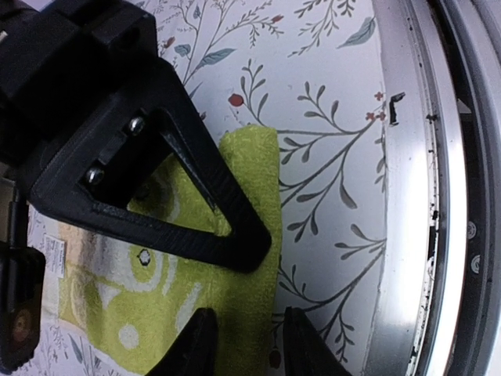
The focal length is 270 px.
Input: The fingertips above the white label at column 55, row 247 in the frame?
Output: Nope
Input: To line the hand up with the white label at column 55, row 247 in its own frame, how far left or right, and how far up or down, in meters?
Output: Left: 0.173 m, down: 0.046 m
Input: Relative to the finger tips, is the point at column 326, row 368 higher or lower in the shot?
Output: Lower
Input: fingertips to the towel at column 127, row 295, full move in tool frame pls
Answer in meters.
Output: Left: 0.067 m, down: 0.025 m, forward: 0.028 m
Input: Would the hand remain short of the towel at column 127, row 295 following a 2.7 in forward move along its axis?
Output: Nope
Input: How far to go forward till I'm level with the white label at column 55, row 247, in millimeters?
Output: ~85 mm
